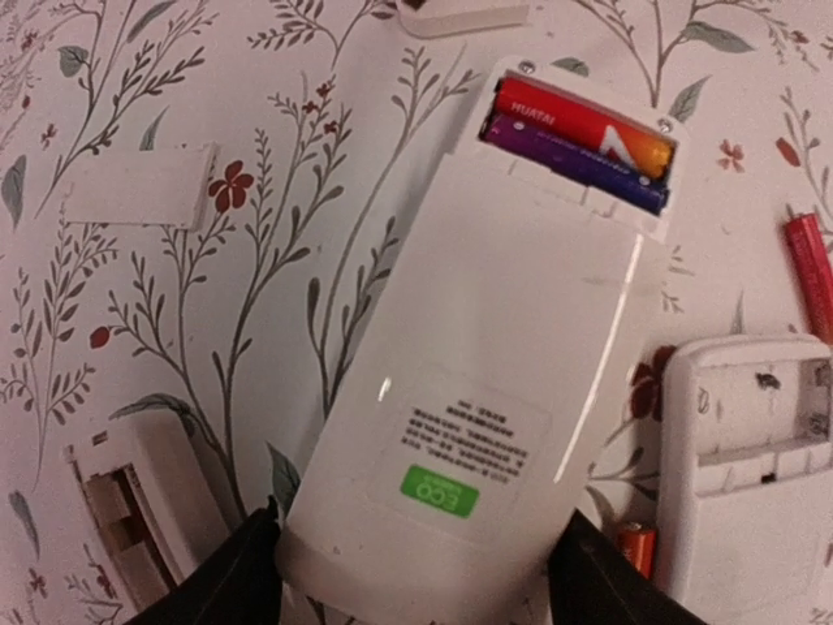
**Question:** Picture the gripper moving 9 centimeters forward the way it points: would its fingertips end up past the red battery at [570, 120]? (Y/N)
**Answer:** Y.

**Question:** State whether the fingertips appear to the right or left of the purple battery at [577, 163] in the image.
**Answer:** Left.

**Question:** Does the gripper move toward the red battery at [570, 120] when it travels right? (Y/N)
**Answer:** Y.

